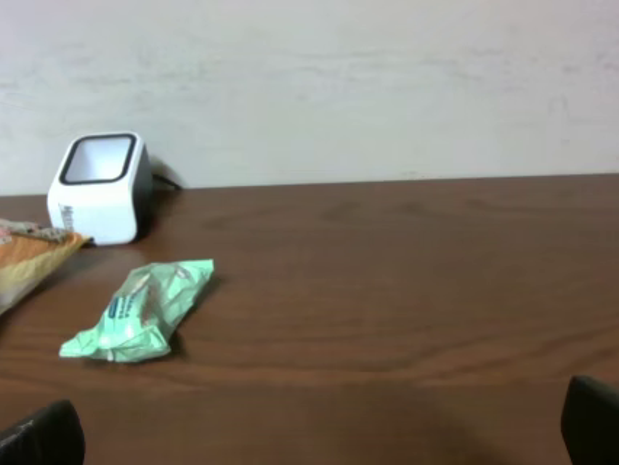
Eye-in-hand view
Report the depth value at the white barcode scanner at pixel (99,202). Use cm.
Approx. 47 centimeters
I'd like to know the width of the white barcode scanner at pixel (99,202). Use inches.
Approx. 4 inches
